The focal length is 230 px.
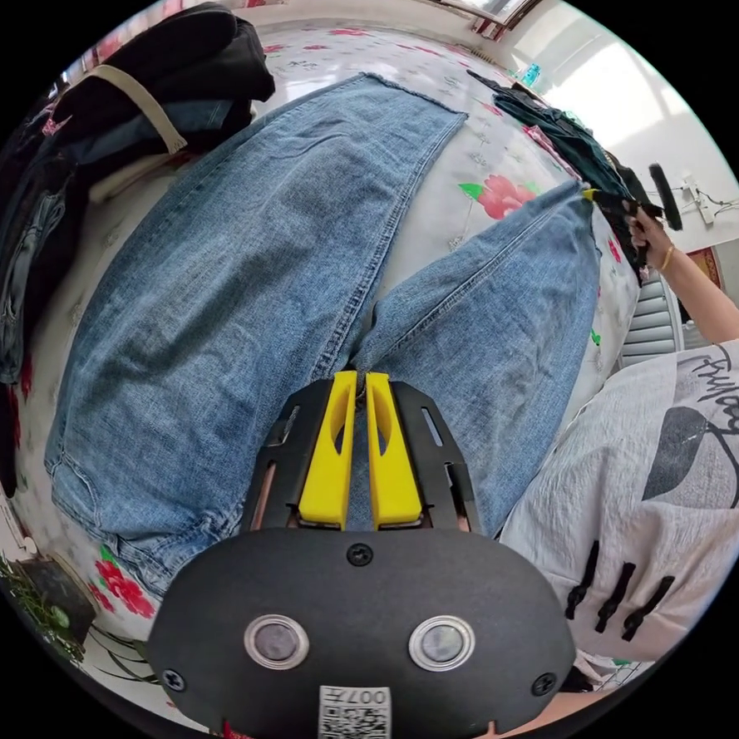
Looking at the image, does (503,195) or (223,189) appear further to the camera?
(503,195)

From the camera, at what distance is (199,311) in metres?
0.242

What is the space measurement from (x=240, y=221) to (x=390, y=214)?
221 millimetres

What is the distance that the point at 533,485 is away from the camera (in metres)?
0.301

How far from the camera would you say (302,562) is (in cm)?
4.4

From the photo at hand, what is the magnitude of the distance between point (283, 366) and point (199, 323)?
0.128m

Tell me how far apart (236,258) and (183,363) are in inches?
5.95

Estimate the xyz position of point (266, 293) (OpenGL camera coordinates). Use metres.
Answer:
(-0.130, 0.096, -0.269)

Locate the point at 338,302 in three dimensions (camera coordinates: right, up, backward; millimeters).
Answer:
(-37, 80, -272)

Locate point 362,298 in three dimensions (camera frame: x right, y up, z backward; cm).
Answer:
(-0.8, 8.8, -27.7)

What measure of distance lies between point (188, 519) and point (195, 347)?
0.226m

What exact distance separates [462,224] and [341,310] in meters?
0.285

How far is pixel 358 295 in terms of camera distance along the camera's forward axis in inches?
10.92

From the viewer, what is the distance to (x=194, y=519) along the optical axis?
0.690 ft

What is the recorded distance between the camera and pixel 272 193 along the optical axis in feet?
0.866

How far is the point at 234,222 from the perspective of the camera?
262 mm

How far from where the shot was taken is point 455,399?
0.911ft

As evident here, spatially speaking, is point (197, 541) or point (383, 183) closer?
point (197, 541)

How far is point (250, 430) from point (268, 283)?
0.182 m

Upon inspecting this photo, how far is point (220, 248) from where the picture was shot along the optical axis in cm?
25.6

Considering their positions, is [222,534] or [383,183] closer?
[222,534]
